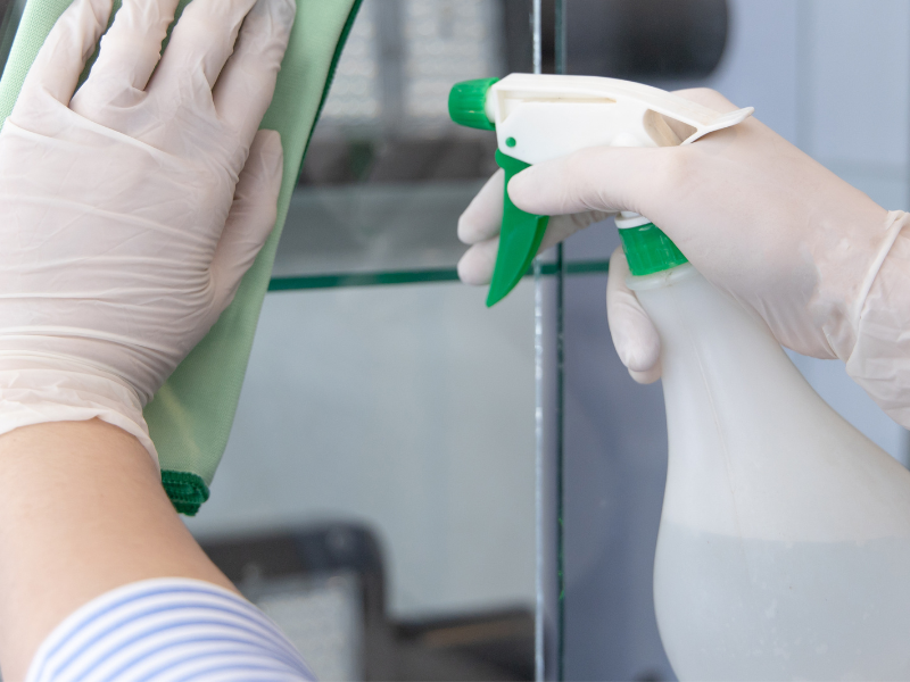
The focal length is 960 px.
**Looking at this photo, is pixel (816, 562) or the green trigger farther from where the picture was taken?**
green trigger

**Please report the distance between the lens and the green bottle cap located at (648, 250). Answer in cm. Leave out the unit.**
42.0

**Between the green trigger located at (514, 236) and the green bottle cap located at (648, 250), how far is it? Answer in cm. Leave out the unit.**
7.6

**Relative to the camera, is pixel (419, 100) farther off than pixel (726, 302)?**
yes

